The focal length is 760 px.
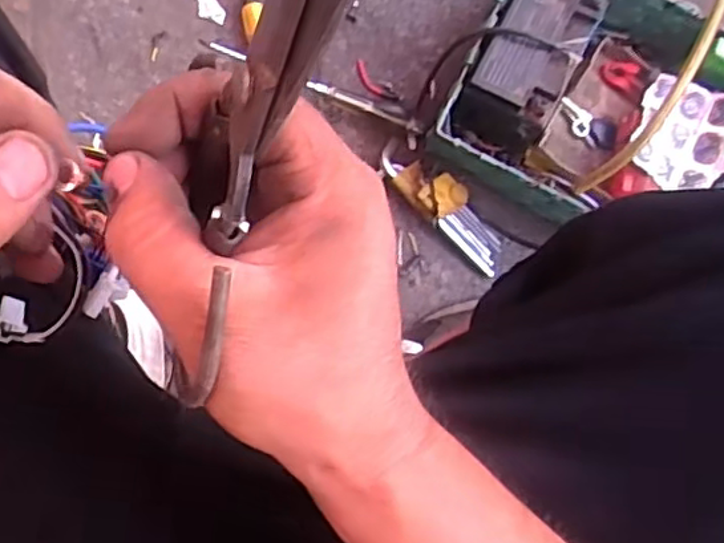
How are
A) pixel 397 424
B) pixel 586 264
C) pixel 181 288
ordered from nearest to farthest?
pixel 181 288
pixel 397 424
pixel 586 264

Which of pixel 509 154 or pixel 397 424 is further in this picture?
pixel 509 154

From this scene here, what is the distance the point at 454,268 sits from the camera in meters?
0.836

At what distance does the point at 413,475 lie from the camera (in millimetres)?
249

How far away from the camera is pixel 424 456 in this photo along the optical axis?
9.90 inches

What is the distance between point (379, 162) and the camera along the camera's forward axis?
0.806 metres

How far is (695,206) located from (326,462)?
0.236 meters

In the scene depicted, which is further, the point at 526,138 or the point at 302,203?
the point at 526,138

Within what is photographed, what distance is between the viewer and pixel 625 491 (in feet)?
1.235

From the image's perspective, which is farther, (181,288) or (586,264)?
(586,264)

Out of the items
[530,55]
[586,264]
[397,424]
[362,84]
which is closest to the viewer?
[397,424]

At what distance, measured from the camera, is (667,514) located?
0.368 metres

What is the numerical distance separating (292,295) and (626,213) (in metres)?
0.240

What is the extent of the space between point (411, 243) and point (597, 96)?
0.825 ft

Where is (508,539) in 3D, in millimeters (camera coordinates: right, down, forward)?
(48, 90, 267)

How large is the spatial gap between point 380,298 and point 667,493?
20.9cm

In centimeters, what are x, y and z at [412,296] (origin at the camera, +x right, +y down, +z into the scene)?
(5.1, 2.6, 82.1)

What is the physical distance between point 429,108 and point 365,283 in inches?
24.12

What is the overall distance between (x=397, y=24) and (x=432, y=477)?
673mm

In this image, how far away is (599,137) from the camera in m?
0.835

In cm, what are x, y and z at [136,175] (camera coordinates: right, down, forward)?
(-6.8, -2.9, 22.0)

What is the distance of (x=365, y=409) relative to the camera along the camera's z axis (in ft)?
0.770

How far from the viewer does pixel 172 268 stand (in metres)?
0.211
